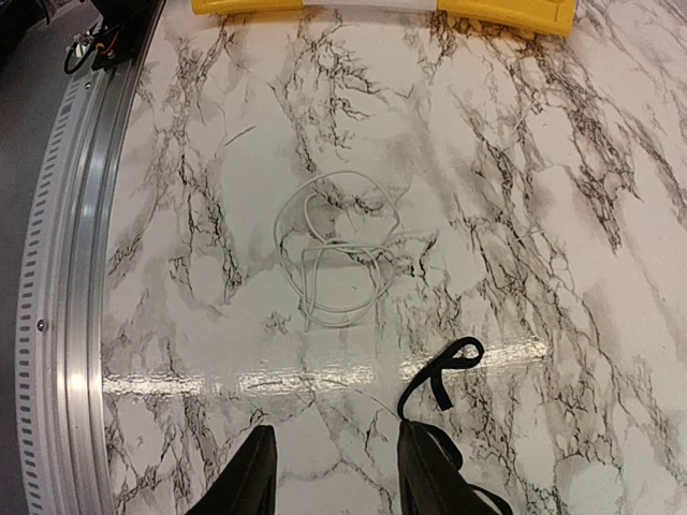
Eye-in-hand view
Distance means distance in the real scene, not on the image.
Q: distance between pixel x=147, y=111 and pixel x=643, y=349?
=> Roughly 45.1 cm in a straight line.
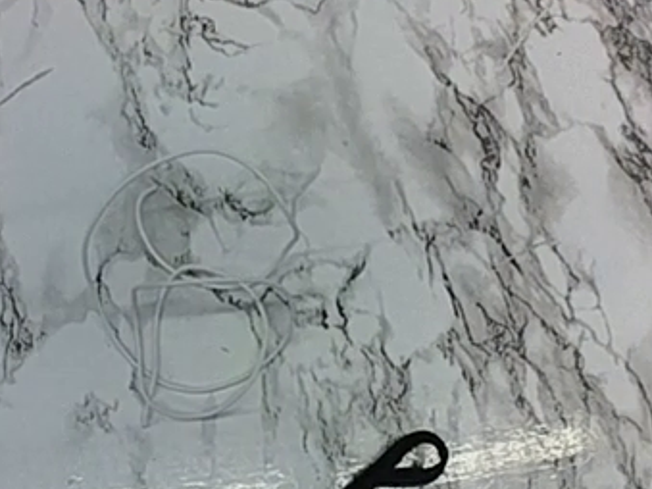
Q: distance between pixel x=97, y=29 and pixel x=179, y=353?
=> Roughly 15.4 cm in a straight line.
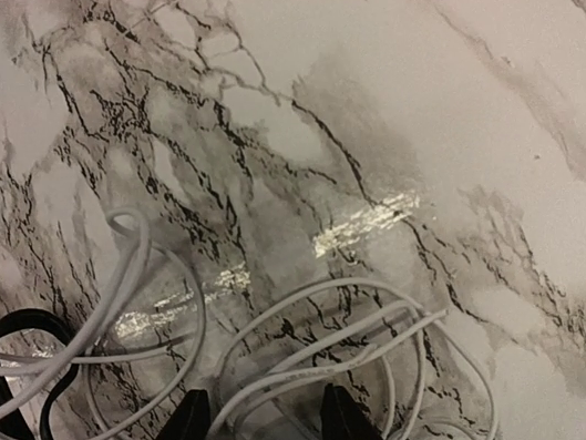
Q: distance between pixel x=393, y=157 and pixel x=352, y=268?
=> Roughly 3.3 cm in a straight line.
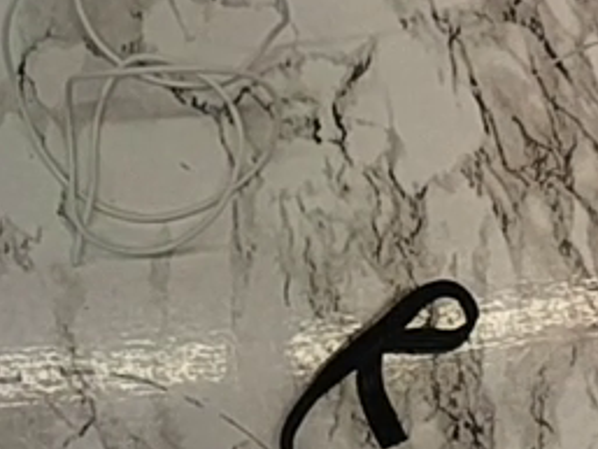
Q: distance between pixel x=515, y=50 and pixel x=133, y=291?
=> Roughly 12.7 cm in a straight line.
